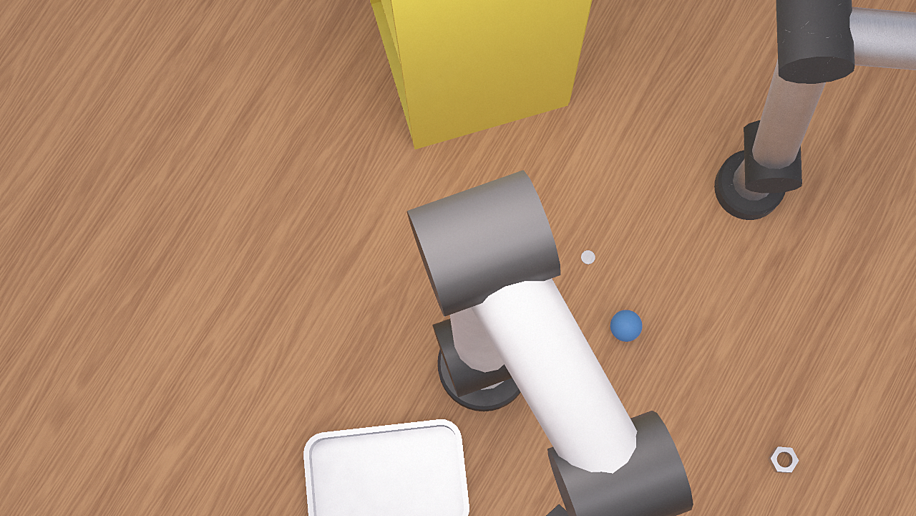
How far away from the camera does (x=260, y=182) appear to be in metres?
1.712

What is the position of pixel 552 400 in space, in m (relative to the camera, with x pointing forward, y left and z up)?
(1.027, -0.080, -0.119)

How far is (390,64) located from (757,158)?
1.773ft

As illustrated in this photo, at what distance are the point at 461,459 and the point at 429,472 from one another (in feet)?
0.175

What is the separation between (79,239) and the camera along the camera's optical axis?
169.8 centimetres

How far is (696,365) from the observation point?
5.406 feet

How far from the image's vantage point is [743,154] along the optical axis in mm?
1675

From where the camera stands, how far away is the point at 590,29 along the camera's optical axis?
1.756 metres

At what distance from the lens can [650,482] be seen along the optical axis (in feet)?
3.443

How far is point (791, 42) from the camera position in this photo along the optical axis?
1.152 metres

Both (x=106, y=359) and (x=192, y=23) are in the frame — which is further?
(x=192, y=23)

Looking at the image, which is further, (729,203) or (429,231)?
(729,203)

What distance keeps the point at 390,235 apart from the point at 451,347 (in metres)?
0.306

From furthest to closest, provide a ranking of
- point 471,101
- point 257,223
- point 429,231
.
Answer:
point 257,223 > point 471,101 > point 429,231

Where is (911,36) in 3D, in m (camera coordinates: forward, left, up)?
(1.166, -0.433, 0.211)

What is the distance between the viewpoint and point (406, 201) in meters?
1.703

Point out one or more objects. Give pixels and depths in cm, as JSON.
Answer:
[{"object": "coin", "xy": [587, 257], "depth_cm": 168.0}]

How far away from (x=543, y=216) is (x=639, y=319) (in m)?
0.692
